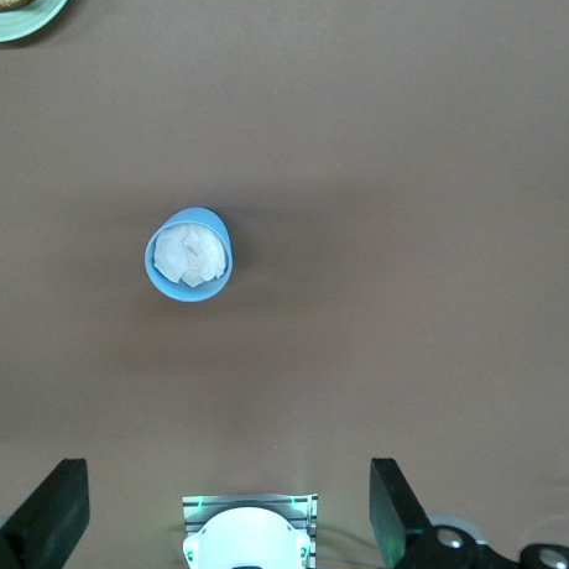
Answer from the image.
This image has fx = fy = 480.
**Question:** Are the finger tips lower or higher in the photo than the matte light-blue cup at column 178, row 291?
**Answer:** lower

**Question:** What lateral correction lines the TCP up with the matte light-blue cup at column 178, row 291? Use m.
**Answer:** 0.069 to the left

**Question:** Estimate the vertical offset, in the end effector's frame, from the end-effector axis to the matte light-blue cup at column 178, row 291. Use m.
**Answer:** 0.033 up

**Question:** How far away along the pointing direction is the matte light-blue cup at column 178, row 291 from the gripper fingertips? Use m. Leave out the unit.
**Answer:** 0.300

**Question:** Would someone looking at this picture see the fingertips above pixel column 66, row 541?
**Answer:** yes

